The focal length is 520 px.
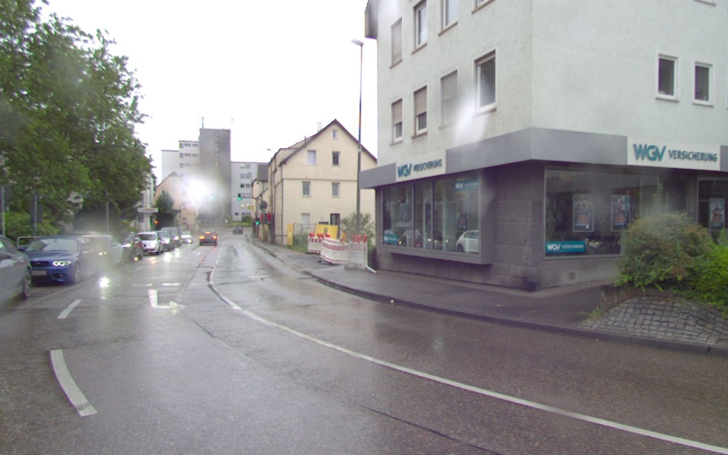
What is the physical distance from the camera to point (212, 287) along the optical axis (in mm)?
16444

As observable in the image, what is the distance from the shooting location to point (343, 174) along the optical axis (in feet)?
164

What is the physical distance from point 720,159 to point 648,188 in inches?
94.0

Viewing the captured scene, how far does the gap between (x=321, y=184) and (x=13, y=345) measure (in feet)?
140

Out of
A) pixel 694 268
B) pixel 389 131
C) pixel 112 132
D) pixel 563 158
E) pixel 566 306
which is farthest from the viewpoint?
pixel 112 132

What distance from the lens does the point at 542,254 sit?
11777 millimetres

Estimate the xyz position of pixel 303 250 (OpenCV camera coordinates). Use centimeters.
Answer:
(-443, 165, 3887)

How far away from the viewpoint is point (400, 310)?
1124cm

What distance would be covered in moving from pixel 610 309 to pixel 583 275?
3760 mm

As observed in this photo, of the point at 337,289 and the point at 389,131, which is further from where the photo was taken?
the point at 389,131

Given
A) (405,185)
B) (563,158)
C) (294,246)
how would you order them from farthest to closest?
(294,246) → (405,185) → (563,158)

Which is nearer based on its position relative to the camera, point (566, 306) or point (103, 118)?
point (566, 306)

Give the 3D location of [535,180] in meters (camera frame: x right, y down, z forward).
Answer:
(3.92, -1.05, 11.67)

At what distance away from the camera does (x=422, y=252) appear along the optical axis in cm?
1605

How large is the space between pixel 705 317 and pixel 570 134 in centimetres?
497

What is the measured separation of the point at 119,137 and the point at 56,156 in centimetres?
374

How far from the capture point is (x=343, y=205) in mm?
50168

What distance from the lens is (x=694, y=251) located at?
8.07 m

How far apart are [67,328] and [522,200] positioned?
931 cm

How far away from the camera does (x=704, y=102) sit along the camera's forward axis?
1385 centimetres

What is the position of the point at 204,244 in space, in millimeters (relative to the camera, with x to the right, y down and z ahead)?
(-16522, 1740, 55900)

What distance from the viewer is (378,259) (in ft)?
66.7

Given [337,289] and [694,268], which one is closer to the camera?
[694,268]
